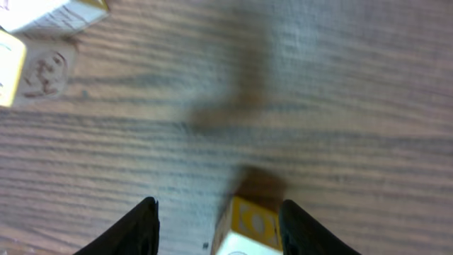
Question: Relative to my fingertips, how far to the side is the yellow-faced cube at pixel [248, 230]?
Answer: 1.2 centimetres right.

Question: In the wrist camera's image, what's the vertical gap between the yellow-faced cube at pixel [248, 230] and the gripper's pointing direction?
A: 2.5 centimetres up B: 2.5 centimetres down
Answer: B

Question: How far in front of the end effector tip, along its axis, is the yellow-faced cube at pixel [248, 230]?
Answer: 1.2 centimetres.

